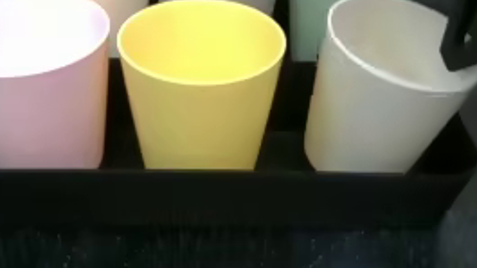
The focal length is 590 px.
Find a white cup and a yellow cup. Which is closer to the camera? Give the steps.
White cup: at (389, 98), depth: about 24.9 cm
Yellow cup: at (200, 45), depth: about 29.4 cm
Compare the depths: 24.9 < 29.4
Answer: white cup
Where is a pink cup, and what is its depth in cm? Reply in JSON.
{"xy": [20, 44], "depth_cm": 29.0}
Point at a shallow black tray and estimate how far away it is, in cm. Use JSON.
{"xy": [281, 196], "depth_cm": 27.0}
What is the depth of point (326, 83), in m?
0.273
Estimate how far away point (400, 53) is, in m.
0.293
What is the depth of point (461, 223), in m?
0.299
